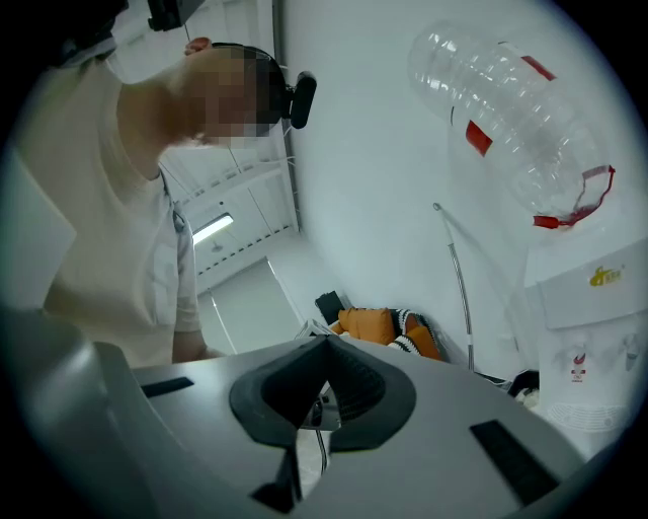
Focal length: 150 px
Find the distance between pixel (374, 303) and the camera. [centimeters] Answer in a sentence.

The scene depth at pixel (374, 303) is 166 cm.

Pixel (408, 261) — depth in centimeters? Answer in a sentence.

Pixel (408, 261) is at a depth of 85 cm.

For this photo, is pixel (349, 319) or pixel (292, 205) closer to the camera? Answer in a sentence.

Of pixel (349, 319) and pixel (292, 205), nearest the camera position is pixel (349, 319).

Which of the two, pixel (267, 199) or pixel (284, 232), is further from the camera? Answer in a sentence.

Out of pixel (267, 199) and pixel (284, 232), the one further from the camera is pixel (284, 232).

